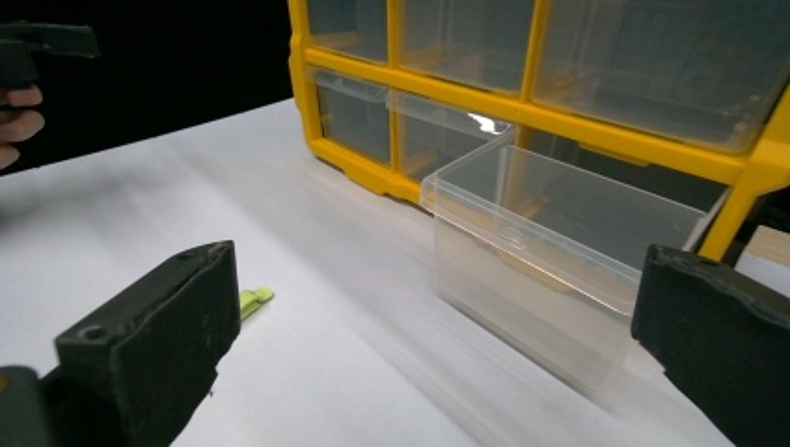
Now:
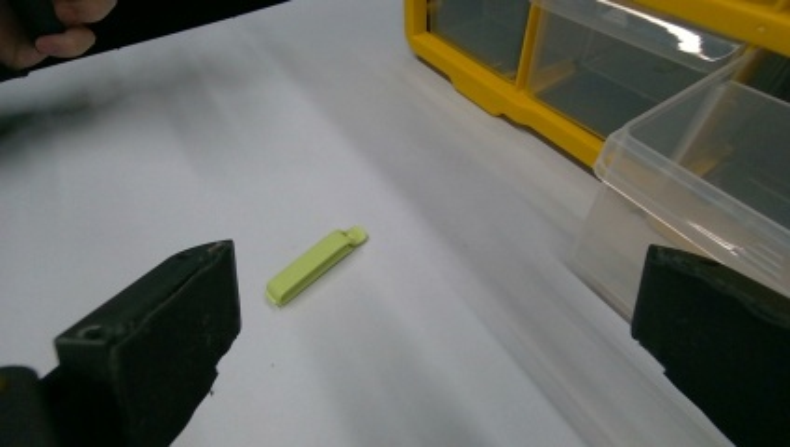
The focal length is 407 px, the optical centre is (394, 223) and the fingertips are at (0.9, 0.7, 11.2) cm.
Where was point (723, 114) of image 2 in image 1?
[521, 170]
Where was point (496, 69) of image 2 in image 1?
[379, 161]
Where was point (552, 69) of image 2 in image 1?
[419, 156]
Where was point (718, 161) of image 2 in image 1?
[538, 207]
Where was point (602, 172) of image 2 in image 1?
[431, 207]
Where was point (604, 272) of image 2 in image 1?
[466, 295]
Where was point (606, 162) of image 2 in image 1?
[430, 200]
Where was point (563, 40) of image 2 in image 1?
[425, 135]
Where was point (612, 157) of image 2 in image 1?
[432, 195]
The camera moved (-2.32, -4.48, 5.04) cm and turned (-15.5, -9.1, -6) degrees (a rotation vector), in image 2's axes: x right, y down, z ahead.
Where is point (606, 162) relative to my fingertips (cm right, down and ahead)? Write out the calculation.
Same point in image 1: (430, 200)
Lens distortion: small
With the camera's turn undone = (430, 200) rotated by (15.5, 9.1, 6) degrees = (509, 90)
Disparity in x = 509 - 606 = -97 px
Pixels from centre = 509 - 394 = 115 px
Depth = (focal length * move right - pixels from centre * move ahead) / disparity = (407 * (-2.32) - 115 * 5.04) / (-97) = (-944.24 - 579.6) / (-97) = -1523.84 / (-97) = 15.7 cm
Right of the camera = (x - centre x) * depth / focal length = (606 - 394) * 15.7 / 407 = 8.2 cm
Down from the camera = (y - centre y) * depth / focal length = (162 - 223) * 15.7 / 407 = -2.4 cm
Offset = (right, down, depth) - fingertips = (8.2, -2.4, 15.7) - (0.9, 0.7, 11.2) = (7.3, -3.1, 4.5) cm
Between the fingers? no
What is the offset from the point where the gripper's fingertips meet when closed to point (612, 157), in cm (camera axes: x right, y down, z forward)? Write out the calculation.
Same point in image 1: (432, 195)
Lens distortion: small
With the camera's turn undone = (432, 195) rotated by (15.5, 9.1, 6) degrees = (512, 85)
Disparity in x = 512 - 612 = -100 px
Pixels from centre = 512 - 394 = 118 px
Depth = (focal length * move right - pixels from centre * move ahead) / disparity = (407 * (-2.32) - 118 * 5.04) / (-100) = (-944.24 - 594.72) / (-100) = -1538.96 / (-100) = 15.4 cm
Right of the camera = (x - centre x) * depth / focal length = (612 - 394) * 15.4 / 407 = 8.2 cm
Down from the camera = (y - centre y) * depth / focal length = (157 - 223) * 15.4 / 407 = -2.5 cm
Offset = (right, down, depth) - fingertips = (8.2, -2.5, 15.4) - (0.9, 0.7, 11.2) = (7.3, -3.2, 4.2) cm
Between the fingers? no
